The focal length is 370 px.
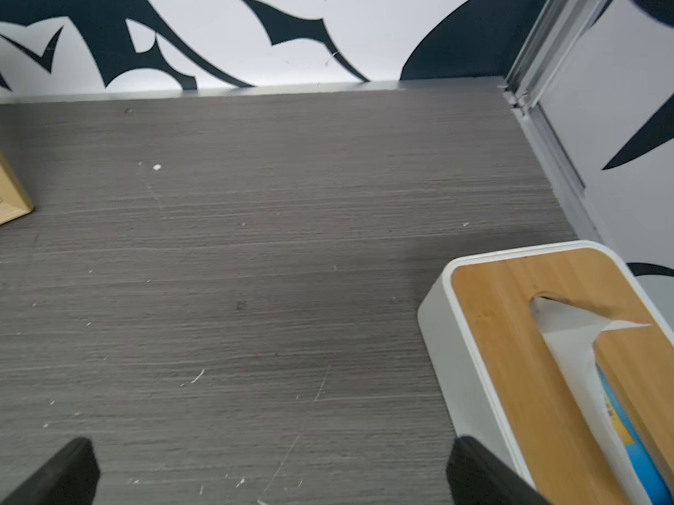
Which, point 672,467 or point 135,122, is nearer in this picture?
point 672,467

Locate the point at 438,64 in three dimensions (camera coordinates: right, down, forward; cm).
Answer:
(12.0, -21.7, 47.1)

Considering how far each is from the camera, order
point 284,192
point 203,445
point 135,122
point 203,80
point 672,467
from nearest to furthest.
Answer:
point 672,467 < point 203,445 < point 284,192 < point 135,122 < point 203,80

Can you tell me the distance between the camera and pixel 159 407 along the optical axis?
24.7 centimetres

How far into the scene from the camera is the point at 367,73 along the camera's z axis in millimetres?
462

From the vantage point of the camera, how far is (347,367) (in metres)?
0.28

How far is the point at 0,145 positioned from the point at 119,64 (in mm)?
157

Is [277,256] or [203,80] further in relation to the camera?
[203,80]

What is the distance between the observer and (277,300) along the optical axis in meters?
0.30

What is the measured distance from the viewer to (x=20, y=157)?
345 millimetres

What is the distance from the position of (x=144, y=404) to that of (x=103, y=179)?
223mm

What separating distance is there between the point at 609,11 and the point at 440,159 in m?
0.20

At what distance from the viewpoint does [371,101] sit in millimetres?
447

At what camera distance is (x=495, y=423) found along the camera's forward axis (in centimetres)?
21.5

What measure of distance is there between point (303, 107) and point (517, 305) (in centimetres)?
30.3

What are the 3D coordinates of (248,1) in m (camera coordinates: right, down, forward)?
(-0.096, -0.251, 0.378)

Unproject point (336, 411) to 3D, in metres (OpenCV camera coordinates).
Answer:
(-0.002, 0.104, 0.261)

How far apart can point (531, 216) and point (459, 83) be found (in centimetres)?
19.4

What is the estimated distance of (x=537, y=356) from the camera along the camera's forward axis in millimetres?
235

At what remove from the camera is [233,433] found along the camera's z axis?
0.806 feet

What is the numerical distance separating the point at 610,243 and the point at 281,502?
38.7cm

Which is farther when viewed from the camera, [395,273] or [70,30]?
[70,30]

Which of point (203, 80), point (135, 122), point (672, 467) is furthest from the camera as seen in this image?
point (203, 80)
